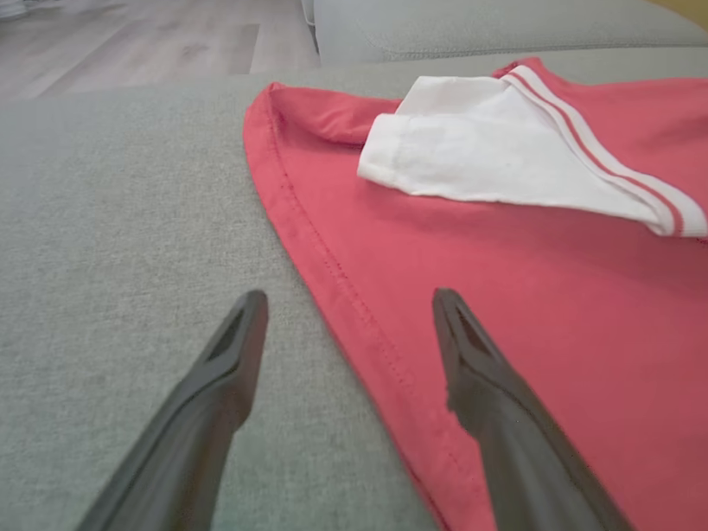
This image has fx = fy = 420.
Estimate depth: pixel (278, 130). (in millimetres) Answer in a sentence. Pixel (278, 130) sits 233 millimetres from the camera.
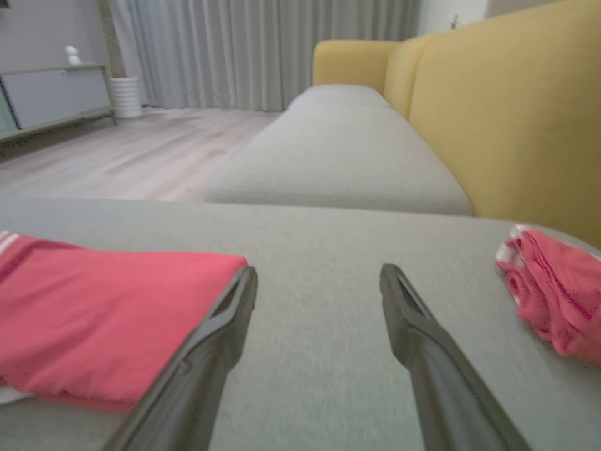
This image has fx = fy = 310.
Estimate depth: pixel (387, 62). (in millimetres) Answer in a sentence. Pixel (387, 62) sits 2424 millimetres from the camera.
